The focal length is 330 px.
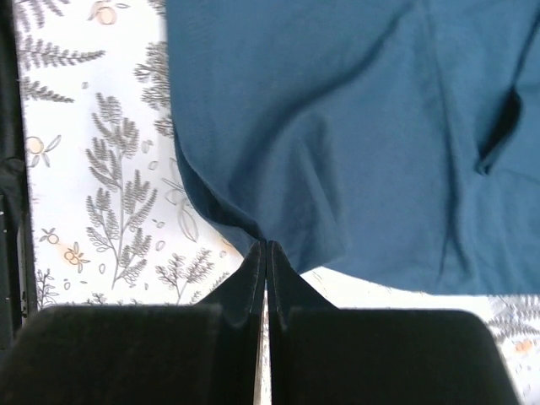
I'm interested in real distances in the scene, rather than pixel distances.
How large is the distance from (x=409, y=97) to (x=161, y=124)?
134mm

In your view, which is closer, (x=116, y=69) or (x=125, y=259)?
(x=116, y=69)

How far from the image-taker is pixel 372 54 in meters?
0.171

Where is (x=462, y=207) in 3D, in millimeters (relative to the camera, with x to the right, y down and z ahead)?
(120, 1, 205)

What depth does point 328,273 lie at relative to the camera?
0.711 ft

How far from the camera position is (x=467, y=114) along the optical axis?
0.188 m

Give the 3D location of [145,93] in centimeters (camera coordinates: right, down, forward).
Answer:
(-6.2, -5.6, 16.5)

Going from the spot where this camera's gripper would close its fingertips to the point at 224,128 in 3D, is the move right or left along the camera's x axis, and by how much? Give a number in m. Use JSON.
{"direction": "left", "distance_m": 0.023}

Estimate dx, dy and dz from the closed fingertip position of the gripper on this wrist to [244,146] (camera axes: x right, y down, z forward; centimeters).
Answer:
(-1.3, -5.2, 3.1)

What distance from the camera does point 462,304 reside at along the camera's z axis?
243 millimetres

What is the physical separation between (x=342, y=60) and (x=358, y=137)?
0.136ft

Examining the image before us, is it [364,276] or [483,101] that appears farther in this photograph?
[364,276]

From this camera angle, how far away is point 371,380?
3.0 cm

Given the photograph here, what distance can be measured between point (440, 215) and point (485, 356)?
0.197 m

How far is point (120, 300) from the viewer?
0.203 m

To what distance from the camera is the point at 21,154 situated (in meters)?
0.170

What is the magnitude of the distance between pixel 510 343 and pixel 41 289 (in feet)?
1.123

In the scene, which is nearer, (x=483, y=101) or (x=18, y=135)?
(x=18, y=135)

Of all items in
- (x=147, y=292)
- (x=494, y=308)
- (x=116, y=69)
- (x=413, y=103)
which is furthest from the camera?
(x=494, y=308)

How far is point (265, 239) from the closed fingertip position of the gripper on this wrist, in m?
0.037

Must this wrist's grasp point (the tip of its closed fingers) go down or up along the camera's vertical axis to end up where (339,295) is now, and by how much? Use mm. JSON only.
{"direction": "down", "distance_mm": 41}

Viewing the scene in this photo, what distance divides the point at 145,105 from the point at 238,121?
4.7 centimetres

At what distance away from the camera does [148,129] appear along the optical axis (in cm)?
17.1

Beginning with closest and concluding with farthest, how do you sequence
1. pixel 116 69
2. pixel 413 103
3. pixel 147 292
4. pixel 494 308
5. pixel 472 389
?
pixel 472 389
pixel 116 69
pixel 413 103
pixel 147 292
pixel 494 308

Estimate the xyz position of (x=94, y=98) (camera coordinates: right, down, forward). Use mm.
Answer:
(-87, -53, 162)

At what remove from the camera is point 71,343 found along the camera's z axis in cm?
3.2

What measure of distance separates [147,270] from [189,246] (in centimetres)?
3.0
